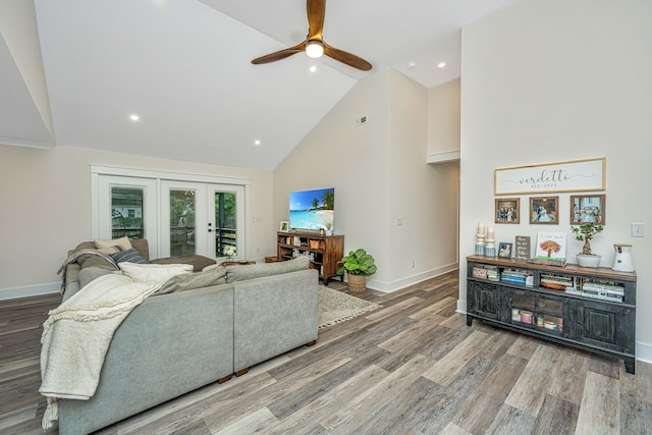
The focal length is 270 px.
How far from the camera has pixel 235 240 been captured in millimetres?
6352

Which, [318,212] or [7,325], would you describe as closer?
[7,325]

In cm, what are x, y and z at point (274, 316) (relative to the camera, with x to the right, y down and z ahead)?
(-43, 83, 227)

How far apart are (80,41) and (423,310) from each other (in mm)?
5179

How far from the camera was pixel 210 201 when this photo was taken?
596cm

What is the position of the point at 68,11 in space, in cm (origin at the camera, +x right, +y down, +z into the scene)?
(-266, -213, 280)

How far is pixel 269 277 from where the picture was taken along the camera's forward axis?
228 centimetres

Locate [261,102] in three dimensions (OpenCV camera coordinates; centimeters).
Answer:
(-111, -197, 462)

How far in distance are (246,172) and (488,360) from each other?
224 inches

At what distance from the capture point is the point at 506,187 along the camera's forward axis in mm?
3105

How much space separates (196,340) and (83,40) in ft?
11.8

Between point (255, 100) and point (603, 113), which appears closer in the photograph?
point (603, 113)

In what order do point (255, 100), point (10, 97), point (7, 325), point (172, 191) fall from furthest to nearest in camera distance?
point (172, 191) > point (255, 100) > point (7, 325) > point (10, 97)

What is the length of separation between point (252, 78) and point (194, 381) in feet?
13.0

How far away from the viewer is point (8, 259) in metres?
3.97

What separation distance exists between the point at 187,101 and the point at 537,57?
15.1 ft

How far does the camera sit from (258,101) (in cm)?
458

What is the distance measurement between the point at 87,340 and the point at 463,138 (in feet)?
13.1

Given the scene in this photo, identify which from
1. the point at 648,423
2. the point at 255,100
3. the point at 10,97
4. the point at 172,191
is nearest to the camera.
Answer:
the point at 648,423

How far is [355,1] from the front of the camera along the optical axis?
293cm

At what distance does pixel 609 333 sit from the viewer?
89.4 inches

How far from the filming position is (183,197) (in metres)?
5.62

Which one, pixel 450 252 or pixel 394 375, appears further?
pixel 450 252
